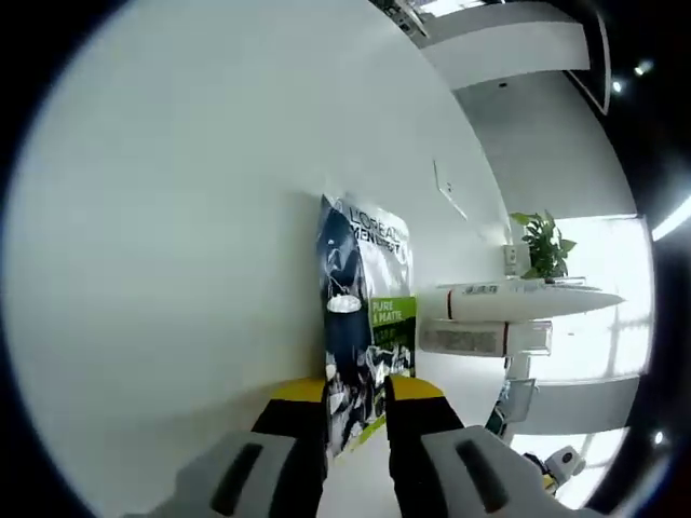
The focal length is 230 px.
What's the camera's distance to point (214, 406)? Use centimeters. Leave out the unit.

7.6

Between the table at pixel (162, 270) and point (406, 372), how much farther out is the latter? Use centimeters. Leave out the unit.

10.3

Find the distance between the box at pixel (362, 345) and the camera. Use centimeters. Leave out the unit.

12.7

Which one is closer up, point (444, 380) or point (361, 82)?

point (361, 82)

